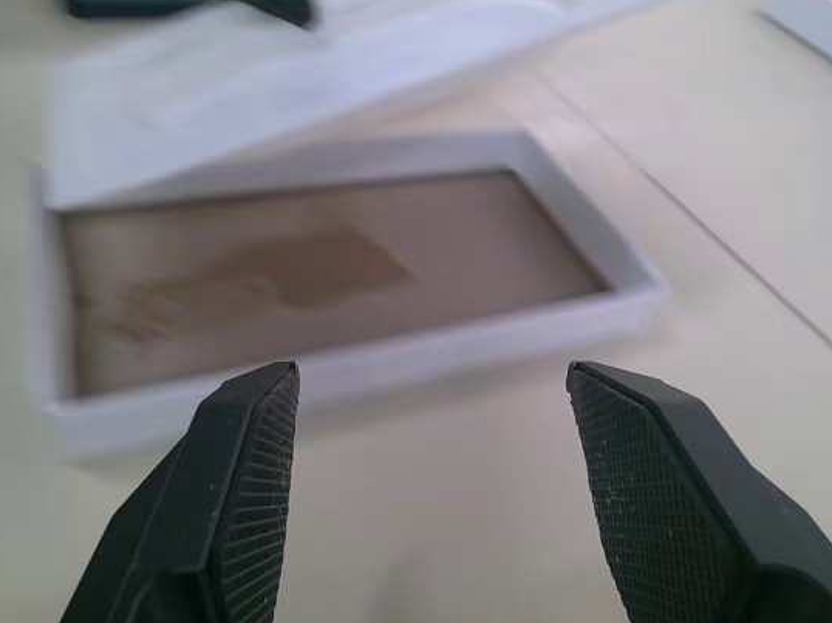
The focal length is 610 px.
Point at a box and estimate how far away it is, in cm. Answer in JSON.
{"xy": [156, 272], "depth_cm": 20.7}
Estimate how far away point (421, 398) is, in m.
0.195
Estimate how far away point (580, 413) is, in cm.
10.0
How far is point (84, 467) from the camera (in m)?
0.167
